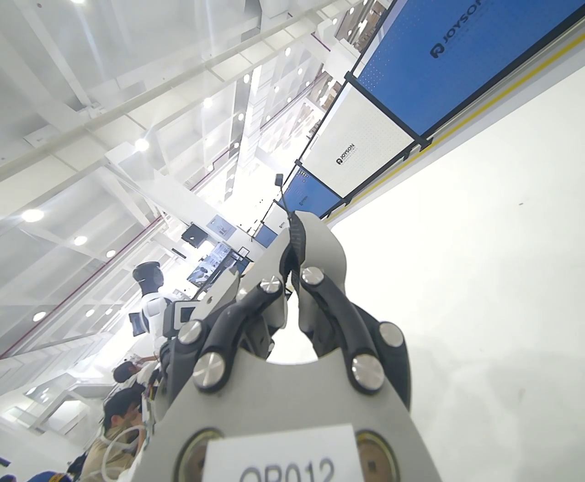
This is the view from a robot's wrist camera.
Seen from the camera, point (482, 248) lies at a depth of 0.7ft.
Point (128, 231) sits 20.3ft from the camera.
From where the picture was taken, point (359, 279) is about 1.3ft away.
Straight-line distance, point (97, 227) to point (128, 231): 2.9ft.
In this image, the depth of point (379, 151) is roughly 7.6ft.
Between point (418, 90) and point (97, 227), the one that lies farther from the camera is point (97, 227).
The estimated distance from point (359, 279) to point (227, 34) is 24.4ft.
